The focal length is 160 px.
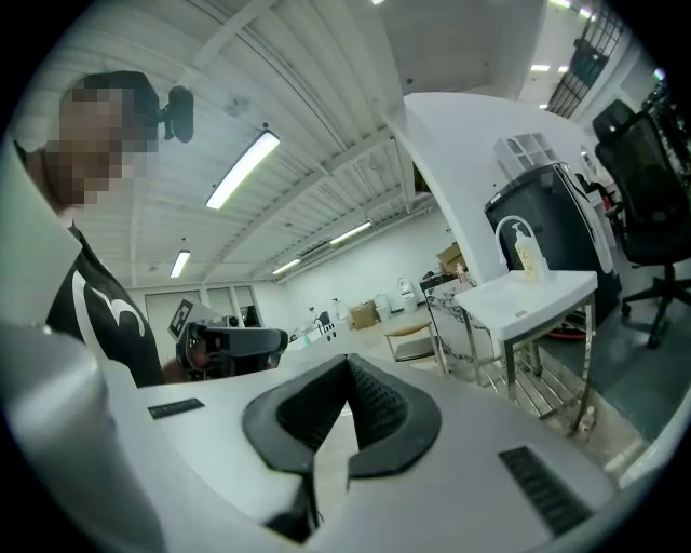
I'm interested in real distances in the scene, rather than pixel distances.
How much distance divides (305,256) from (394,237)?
2797 millimetres

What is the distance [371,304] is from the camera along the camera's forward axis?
4878 mm

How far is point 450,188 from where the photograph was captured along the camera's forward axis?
1.12 m

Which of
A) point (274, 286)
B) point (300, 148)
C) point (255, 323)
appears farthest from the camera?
point (274, 286)

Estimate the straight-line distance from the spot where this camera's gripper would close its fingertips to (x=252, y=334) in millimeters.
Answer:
116

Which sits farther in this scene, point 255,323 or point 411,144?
point 255,323

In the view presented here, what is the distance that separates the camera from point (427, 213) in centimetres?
442.6

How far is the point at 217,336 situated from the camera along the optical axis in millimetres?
157

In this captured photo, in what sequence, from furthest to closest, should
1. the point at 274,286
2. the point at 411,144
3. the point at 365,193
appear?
the point at 274,286, the point at 365,193, the point at 411,144

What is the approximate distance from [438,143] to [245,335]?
72.90 inches

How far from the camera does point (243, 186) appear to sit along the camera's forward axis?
1.88 metres

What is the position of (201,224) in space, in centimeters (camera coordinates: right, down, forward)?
(-241.6, -84.3, 209.1)

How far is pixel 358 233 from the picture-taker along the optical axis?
4953 millimetres

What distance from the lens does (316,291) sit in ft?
18.31

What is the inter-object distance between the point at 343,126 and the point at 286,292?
5.23m

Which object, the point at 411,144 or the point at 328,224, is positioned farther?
the point at 328,224

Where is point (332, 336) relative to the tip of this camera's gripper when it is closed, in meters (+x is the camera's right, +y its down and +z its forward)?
(-0.274, 1.061, 2.728)

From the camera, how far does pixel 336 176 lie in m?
2.46

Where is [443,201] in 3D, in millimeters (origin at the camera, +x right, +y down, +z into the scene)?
(832, -641, 1227)

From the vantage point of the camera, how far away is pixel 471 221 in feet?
3.51

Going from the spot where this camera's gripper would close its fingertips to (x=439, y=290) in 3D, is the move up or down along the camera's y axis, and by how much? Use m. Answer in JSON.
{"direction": "down", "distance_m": 0.081}

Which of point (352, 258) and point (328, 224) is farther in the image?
point (352, 258)

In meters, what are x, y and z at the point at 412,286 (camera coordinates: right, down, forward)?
(1.955, 0.351, 4.658)

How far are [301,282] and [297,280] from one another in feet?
0.59

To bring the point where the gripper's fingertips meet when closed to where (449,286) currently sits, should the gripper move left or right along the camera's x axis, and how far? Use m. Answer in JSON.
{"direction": "right", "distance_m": 0.935}

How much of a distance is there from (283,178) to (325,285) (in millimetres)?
3873

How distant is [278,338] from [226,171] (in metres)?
2.35
